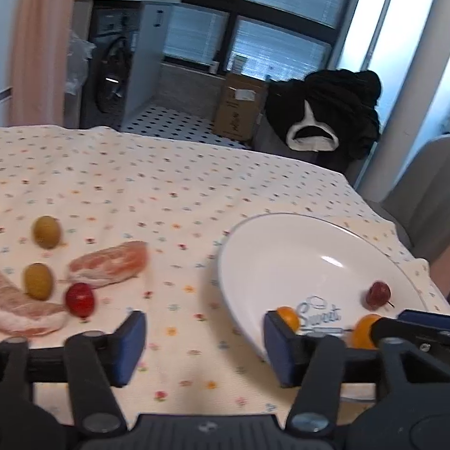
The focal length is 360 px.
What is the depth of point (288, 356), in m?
0.101
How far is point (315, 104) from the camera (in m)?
1.120
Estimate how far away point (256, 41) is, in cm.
243.4
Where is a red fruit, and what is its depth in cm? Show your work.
Location: (78, 298)
Edges: (79, 282), (79, 317)
Size in pixels = 317 − 282 = 35 px
Physical size ≈ 2.5 cm
Depth = focal length × physical size ÷ size in pixels = 360 × 2.5 ÷ 35 = 25.7 cm
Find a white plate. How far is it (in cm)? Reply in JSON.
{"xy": [303, 263], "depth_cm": 33.5}
